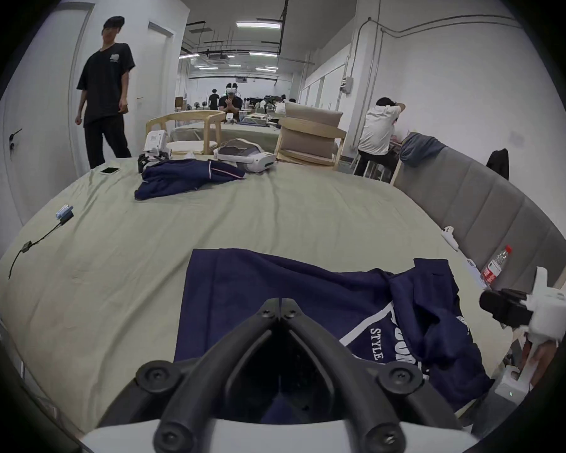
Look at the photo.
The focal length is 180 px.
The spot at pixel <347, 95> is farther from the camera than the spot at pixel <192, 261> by 273.0 centimeters.
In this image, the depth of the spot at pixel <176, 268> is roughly 28.7 centimeters.
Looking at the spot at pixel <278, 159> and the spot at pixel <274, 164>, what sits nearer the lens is the spot at pixel <274, 164>.
